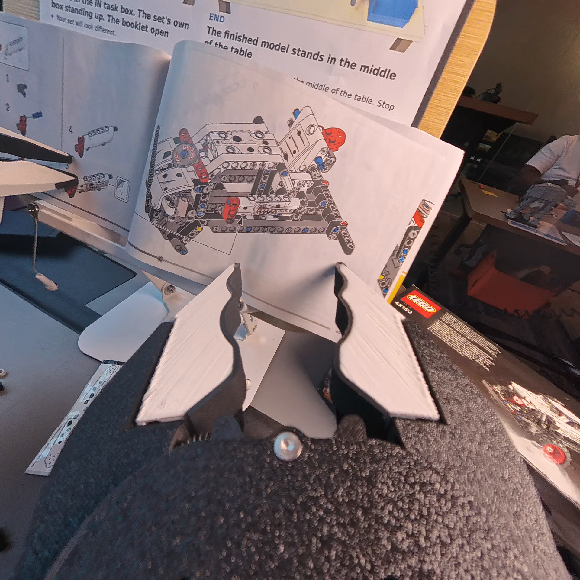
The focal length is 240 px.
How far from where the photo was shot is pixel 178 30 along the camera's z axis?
15.4 centimetres

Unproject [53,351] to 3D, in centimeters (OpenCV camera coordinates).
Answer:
(-27.2, 7.1, 28.0)

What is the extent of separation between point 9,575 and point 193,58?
1.169ft

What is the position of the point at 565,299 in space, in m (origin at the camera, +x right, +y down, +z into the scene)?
(1.942, 0.069, 1.718)

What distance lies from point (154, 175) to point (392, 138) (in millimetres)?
148

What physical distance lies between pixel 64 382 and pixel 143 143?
0.259m

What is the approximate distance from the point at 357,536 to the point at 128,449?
5.0 centimetres

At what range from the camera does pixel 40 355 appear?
0.275m

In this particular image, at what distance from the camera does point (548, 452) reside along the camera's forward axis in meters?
0.152

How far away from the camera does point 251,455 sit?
5.0cm

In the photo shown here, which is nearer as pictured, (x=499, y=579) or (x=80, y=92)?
(x=499, y=579)

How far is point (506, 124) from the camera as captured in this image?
3.333 feet

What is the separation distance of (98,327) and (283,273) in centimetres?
28.9

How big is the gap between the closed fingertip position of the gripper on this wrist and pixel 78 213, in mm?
180

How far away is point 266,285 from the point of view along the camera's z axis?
0.162m

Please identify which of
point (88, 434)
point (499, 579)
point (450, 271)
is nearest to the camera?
point (499, 579)

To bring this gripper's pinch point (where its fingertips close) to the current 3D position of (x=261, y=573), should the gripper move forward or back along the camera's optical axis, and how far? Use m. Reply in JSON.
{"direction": "back", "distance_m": 0.116}

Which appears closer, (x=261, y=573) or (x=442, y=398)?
(x=261, y=573)

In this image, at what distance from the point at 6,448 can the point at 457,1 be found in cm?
44.0

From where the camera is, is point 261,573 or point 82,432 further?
point 82,432

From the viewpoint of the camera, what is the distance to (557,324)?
1679mm

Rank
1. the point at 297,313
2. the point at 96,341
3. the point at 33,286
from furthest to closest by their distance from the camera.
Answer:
the point at 33,286, the point at 96,341, the point at 297,313

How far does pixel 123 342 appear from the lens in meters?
0.300

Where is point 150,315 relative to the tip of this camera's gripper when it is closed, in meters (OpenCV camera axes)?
(-0.193, 0.049, 0.183)

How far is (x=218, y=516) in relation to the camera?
42mm

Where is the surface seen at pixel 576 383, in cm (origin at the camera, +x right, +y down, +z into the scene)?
(161.6, 52.9, 137.2)

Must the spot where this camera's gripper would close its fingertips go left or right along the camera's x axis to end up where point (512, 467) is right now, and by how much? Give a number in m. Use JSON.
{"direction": "right", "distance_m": 0.048}
